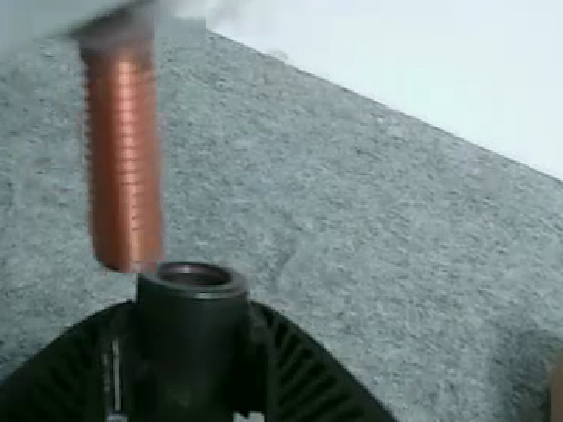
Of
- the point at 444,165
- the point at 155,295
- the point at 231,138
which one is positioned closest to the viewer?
the point at 155,295

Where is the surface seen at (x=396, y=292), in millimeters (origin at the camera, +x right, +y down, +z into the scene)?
(52, 37, 323)

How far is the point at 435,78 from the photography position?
1.493 ft

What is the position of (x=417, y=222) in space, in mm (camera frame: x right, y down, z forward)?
(71, 6, 373)

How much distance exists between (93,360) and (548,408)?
237mm

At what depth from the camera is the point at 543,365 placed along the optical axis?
0.312 meters

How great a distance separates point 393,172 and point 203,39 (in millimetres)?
171

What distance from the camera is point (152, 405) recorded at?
0.384 feet

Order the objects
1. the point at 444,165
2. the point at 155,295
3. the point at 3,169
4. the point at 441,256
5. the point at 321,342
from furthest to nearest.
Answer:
the point at 444,165 → the point at 441,256 → the point at 3,169 → the point at 321,342 → the point at 155,295

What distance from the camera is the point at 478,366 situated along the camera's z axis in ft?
0.983

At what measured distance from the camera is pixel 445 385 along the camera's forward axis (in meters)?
0.286

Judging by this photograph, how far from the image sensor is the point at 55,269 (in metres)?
0.276

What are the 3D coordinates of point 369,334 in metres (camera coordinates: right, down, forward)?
(0.036, 0.051, 0.297)

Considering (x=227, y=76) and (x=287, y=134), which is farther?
(x=227, y=76)

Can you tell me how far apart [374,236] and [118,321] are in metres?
0.245

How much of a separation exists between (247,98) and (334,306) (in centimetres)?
17.4

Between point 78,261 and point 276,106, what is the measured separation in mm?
190

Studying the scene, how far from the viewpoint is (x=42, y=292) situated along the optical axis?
0.870 ft

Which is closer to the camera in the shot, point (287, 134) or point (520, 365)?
point (520, 365)

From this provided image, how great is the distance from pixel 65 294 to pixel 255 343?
169mm

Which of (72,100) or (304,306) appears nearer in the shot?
(304,306)

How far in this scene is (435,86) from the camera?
0.458 metres

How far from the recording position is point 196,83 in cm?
42.9
